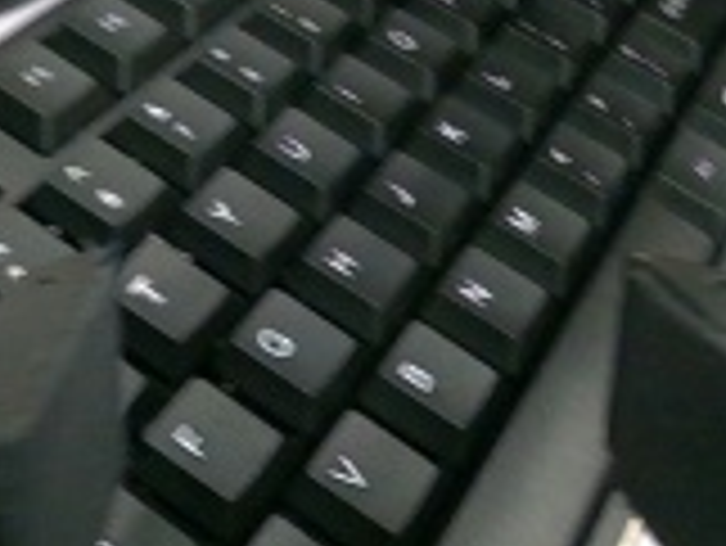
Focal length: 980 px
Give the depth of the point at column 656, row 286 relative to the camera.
It's 9.4 cm away.
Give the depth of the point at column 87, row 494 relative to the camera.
It's 8.5 cm away.
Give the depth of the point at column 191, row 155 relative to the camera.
It's 15.5 cm away.
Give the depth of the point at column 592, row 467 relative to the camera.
It's 14.3 cm away.
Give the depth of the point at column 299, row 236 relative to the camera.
It's 15.5 cm away.
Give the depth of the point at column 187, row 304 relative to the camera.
It's 13.8 cm away.
